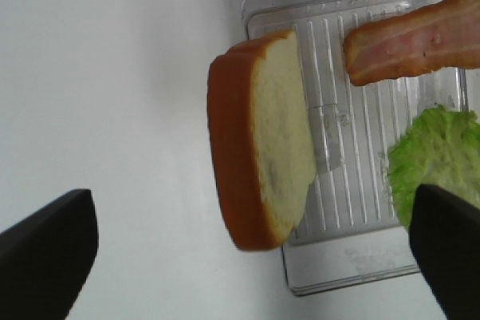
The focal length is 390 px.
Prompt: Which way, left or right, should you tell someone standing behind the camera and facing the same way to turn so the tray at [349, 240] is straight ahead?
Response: right

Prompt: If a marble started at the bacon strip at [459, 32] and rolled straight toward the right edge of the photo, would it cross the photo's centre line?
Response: no

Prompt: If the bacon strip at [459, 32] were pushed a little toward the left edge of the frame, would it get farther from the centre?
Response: no

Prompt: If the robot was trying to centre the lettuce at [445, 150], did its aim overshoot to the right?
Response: no

